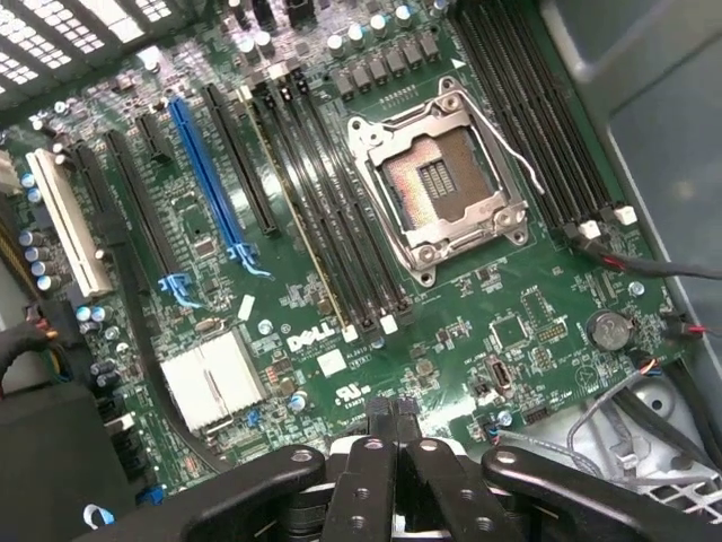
If I'm looking through this camera, how far away is the ram at pixel (x=299, y=216), in inches? Round it.
~9 inches.

How far does the camera sit from the point at (x=109, y=165), in inches? Round it.
~10 inches.

Nearer to camera: the point at (x=78, y=76), or the point at (x=367, y=512)?
The point at (x=367, y=512).

Quick sanity check: the point at (x=616, y=81) more than 20 inches out from the camera? Answer yes or no.
No.

Please report the distance between the lens and the point at (x=354, y=41). Use inches. Round it.
~10 inches.

Depth estimate for the point at (x=119, y=218), please. Use inches. Round it.
~9 inches.

Would the point at (x=306, y=408) be more than 13 inches from the camera in this shot? Answer yes or no.
No.

I'd like to know the distance between the ram at pixel (x=299, y=216) and the point at (x=367, y=512). Use inches. Round it.
~7 inches.

